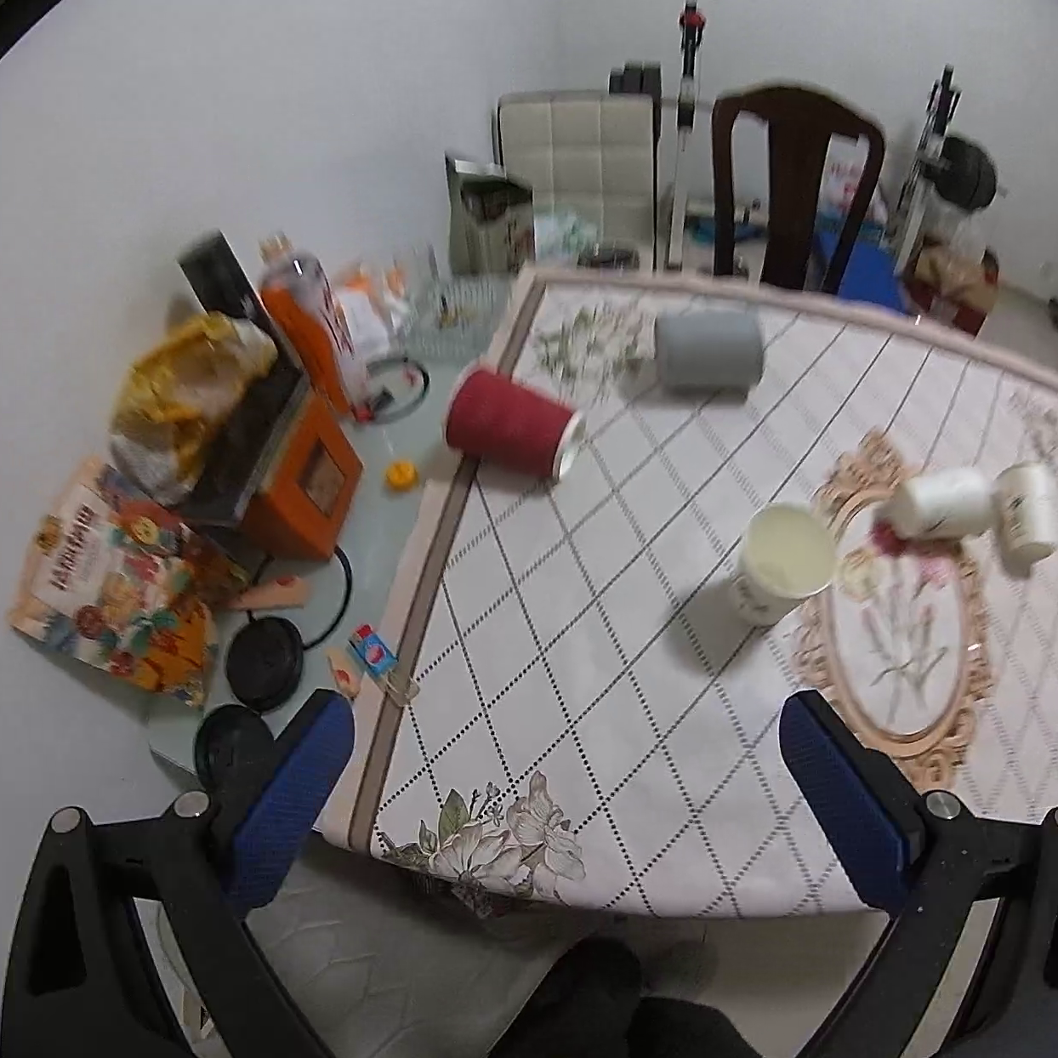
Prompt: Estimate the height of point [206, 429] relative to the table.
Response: 5.2 inches

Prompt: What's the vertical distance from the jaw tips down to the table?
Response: 10.7 inches

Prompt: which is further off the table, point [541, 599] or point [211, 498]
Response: point [211, 498]

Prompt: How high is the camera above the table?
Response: 15.8 inches

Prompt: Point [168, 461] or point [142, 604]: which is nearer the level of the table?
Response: point [142, 604]

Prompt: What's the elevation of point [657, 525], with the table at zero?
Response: 0.0 inches

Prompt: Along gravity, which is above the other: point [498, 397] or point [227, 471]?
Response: point [227, 471]

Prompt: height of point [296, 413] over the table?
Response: 4.8 inches

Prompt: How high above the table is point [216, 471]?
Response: 5.0 inches

